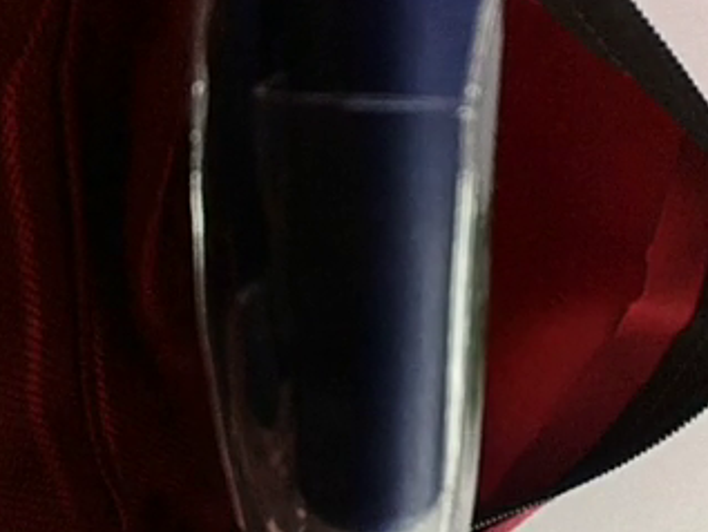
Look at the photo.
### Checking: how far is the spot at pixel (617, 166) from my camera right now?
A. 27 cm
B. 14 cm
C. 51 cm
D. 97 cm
B

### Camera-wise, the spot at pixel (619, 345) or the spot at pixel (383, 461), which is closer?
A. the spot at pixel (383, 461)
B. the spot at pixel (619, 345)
A

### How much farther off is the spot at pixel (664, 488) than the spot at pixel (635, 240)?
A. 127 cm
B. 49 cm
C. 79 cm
B

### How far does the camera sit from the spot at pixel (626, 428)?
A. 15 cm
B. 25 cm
A

